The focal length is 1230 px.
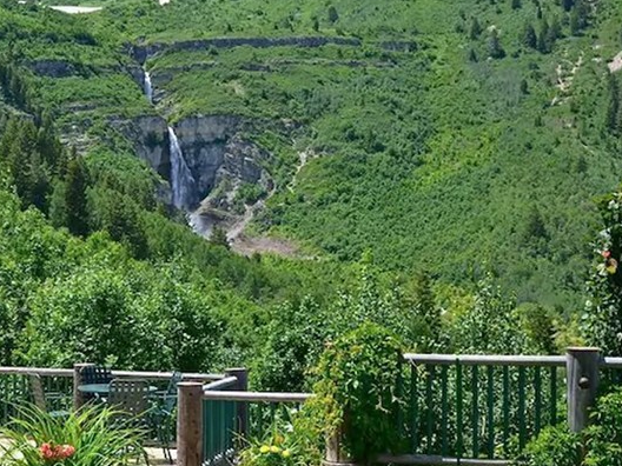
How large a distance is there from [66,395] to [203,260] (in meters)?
62.6

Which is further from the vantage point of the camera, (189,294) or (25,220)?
(25,220)

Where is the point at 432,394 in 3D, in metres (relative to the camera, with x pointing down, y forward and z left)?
(1.48, 11.43, -1.10)

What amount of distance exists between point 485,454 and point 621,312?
14.7ft

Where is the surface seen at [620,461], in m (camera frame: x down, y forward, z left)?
(1.85, 10.27, -2.48)

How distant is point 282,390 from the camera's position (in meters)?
31.6

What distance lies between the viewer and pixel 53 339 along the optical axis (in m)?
27.4

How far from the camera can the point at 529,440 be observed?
10977 millimetres

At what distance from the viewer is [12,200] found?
62597 millimetres

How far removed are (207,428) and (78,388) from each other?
2.03 metres

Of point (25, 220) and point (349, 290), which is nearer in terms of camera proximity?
point (25, 220)

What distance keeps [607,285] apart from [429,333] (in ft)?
102

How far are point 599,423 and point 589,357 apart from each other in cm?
57

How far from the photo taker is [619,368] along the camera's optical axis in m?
11.0

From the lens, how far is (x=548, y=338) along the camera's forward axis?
2035 inches

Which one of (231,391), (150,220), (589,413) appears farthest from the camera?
(150,220)

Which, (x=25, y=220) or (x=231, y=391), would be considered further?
(x=25, y=220)

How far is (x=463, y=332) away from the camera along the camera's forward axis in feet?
158

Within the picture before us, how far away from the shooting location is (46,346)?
86.9 ft

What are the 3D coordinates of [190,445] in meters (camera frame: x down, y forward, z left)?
(2.01, 11.61, 1.14)

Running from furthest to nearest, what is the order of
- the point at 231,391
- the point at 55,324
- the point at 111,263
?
the point at 111,263 > the point at 55,324 > the point at 231,391

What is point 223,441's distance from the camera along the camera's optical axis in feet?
39.8

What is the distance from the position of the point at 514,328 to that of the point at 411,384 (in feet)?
136
